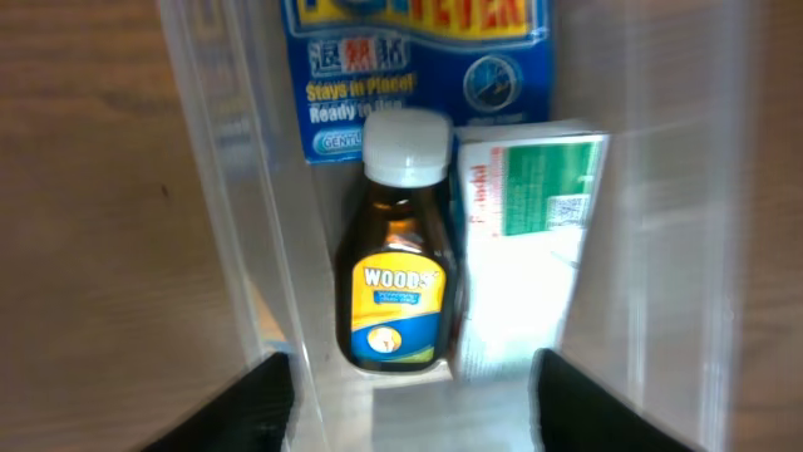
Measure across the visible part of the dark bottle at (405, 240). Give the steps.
Actual size ≈ 4.0 cm
Endpoints: (344, 240), (448, 240)
Apparent size = 448 - 344 = 104 px
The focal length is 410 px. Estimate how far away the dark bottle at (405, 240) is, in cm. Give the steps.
Distance from the camera = focal length × actual size / apparent size = 410 × 4.0 / 104 = 15.8 cm
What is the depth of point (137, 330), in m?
0.210
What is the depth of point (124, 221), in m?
0.197
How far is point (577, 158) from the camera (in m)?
0.149
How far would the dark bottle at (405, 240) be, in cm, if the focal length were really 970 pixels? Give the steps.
Distance from the camera = focal length × actual size / apparent size = 970 × 4.0 / 104 = 37.3 cm
